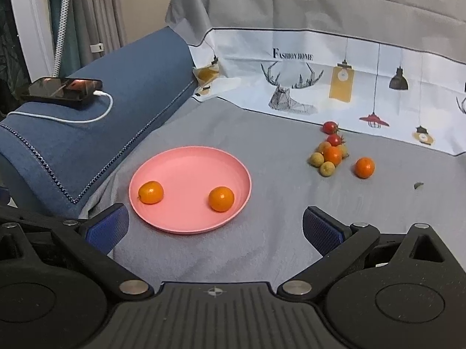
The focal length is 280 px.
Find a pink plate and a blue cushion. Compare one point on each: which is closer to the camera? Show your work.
Pink plate: pixel (186, 172), depth ≈ 49.2 cm
Blue cushion: pixel (61, 160), depth ≈ 36.7 cm
Comparison: 36.7 < 49.2
Closer to the camera: blue cushion
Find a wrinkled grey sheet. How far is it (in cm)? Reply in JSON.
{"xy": [225, 256], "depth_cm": 36.0}
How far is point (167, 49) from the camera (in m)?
0.679
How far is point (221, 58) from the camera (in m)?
0.795
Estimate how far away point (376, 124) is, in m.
0.599
